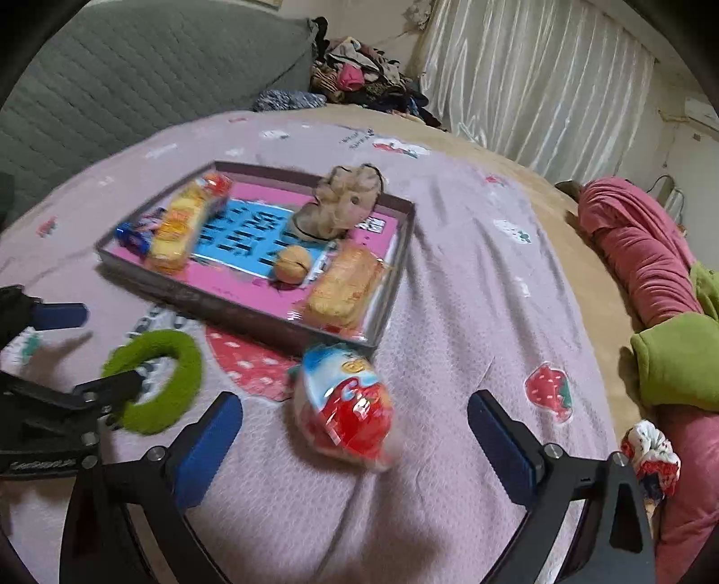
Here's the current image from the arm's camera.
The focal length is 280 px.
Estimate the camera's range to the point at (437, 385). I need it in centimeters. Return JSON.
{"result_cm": 18.6}
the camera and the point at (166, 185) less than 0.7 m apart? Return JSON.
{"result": true}
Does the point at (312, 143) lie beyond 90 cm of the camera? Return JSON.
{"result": false}
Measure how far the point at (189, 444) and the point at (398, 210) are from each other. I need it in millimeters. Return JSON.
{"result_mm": 329}
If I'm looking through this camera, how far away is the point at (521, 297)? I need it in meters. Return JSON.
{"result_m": 0.274}
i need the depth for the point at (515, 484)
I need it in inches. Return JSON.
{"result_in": 2.5}
